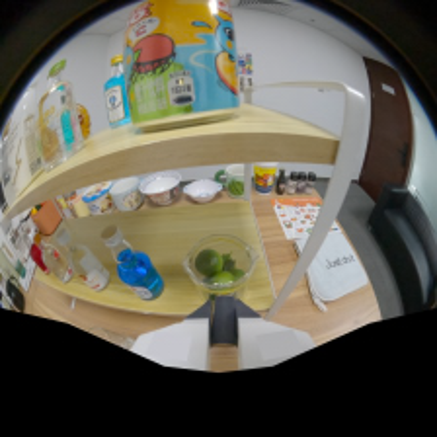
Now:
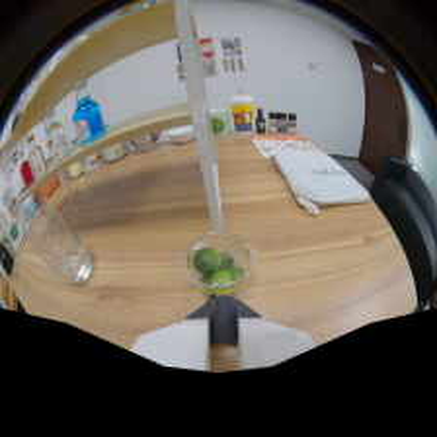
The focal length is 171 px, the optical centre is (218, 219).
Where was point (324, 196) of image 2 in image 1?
[333, 295]
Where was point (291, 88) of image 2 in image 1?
[299, 113]
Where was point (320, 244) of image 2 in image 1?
[322, 334]
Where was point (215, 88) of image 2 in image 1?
hidden
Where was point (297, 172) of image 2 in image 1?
[316, 268]
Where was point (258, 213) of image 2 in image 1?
[283, 313]
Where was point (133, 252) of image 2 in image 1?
hidden
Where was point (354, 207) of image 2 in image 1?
[352, 295]
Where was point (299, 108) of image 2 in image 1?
hidden
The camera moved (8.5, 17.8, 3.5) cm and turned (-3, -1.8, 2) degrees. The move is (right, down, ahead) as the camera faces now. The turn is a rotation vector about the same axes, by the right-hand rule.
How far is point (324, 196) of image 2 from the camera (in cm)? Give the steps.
In image 1: (333, 295)
Lens distortion: too large to triangulate
Depth by eye ~ 24.1 cm
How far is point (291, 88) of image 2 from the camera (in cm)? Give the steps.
In image 1: (299, 113)
Lens distortion: too large to triangulate
Depth by eye ~ 135.9 cm
